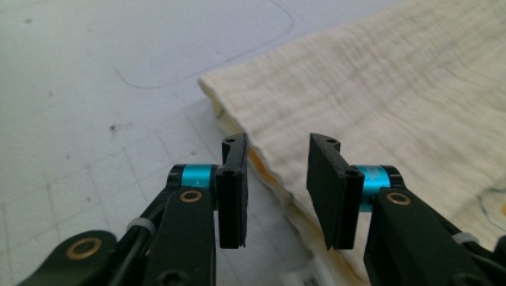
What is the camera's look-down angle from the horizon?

about 56 degrees

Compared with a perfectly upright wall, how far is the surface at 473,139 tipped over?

about 89 degrees

